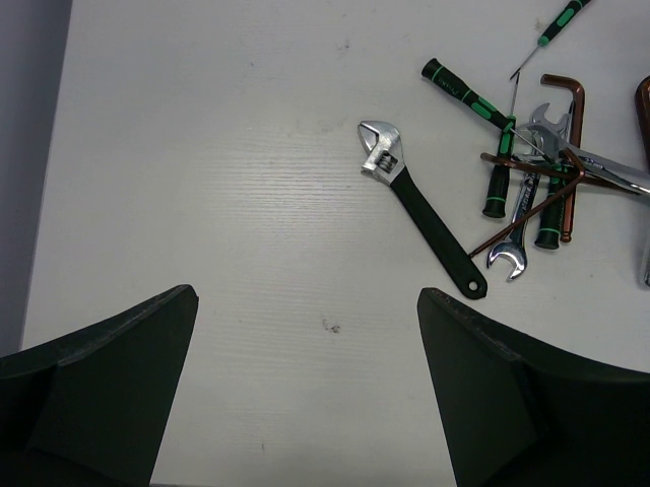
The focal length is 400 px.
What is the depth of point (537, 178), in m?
0.354
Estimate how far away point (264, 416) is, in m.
0.342
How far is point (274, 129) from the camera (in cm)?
37.7
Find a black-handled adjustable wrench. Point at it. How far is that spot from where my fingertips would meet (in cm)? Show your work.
Where the fingertips would meet: pixel (306, 295), depth ≈ 14.9 cm
Black-handled adjustable wrench: pixel (384, 164), depth ≈ 35.8 cm
Forward = object depth - fingertip depth = 35.8 - 14.9 = 20.9 cm
Right of the fingertips ≈ 6.2 cm
Down from the fingertips ≈ -9.4 cm
Distance = sqrt(forward^2 + right^2 + down^2) = sqrt(20.9^2 + 6.2^2 + (-9.4)^2) = 23.7 cm
